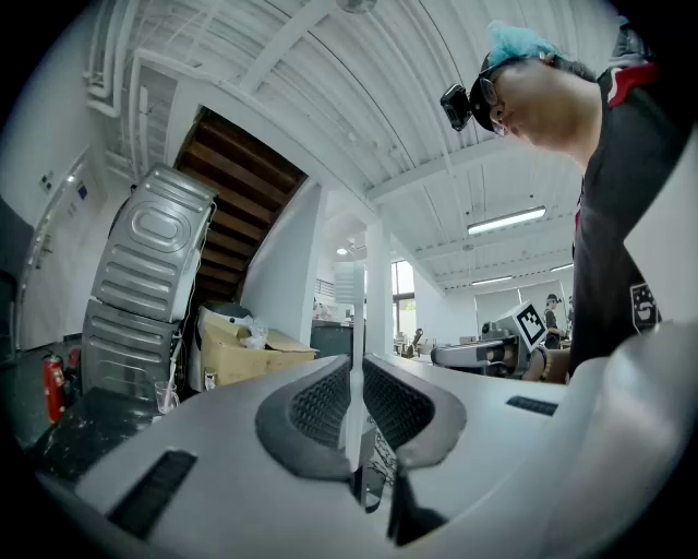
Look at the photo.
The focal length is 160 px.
Along the camera's viewing axis, the spot at (245,273) is 2.43 m out.
The direct distance between the spot at (244,168) and the spot at (350,330) works out to 2.04 m.
The spot at (244,168) lies at roughly 1.33 m from the camera.
The camera is separated from the spot at (416,257) by 3.17 m.
